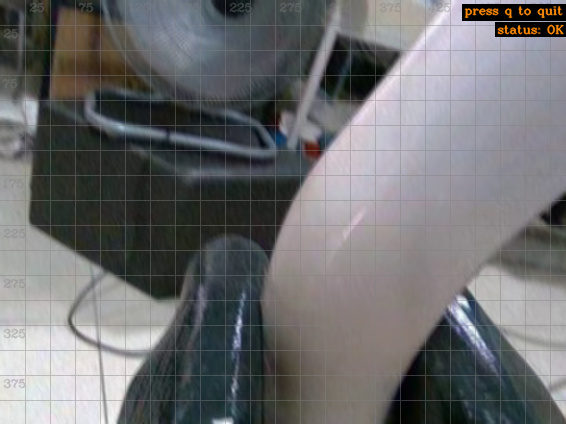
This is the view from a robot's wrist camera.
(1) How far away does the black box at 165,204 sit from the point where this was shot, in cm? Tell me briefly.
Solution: Maybe 100.3 centimeters.
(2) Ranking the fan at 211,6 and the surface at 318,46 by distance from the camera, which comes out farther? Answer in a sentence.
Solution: It would be the surface at 318,46.
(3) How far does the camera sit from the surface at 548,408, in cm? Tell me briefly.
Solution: Somewhere near 5.9 centimeters.
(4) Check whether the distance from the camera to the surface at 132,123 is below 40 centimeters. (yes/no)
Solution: no
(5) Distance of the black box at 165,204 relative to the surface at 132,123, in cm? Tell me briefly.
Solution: Around 16.7 centimeters.
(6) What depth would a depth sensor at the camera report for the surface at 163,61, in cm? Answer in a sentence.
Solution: The depth is 98.2 centimeters.
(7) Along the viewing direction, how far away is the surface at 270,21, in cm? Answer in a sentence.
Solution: I'd estimate 102.1 centimeters.
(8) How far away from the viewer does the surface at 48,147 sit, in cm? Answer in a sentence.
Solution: It's about 107.3 centimeters away.
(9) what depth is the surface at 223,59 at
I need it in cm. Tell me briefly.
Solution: Depth: 102.0 centimeters.
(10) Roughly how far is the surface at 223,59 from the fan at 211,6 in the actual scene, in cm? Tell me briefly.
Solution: Somewhere around 9.4 centimeters.
